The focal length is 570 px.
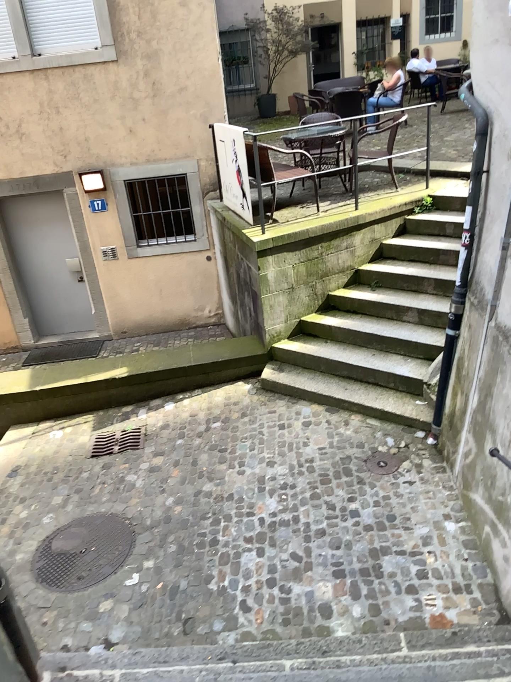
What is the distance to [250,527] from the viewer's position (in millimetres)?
3994

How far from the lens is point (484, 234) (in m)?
3.68

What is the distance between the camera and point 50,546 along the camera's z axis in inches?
162

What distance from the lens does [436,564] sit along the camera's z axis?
3467mm

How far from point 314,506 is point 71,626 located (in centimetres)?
176

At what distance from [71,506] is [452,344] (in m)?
3.20

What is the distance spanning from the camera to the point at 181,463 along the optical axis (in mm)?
4812

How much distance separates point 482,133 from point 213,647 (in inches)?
139

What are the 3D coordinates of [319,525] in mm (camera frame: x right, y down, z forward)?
(451, 1324, 3918)

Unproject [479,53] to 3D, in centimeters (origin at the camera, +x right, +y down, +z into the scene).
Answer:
(145, -181, 366)

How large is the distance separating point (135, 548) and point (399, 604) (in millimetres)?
1815

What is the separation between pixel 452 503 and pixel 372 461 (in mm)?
730

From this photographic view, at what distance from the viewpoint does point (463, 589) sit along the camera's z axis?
3.29 m

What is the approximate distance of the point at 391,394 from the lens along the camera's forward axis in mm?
4992

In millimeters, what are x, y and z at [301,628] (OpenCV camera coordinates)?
(264, 1674, 3209)

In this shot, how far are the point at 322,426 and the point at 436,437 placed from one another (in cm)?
99

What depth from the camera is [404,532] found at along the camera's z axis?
12.3 ft

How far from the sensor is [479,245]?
3.80m
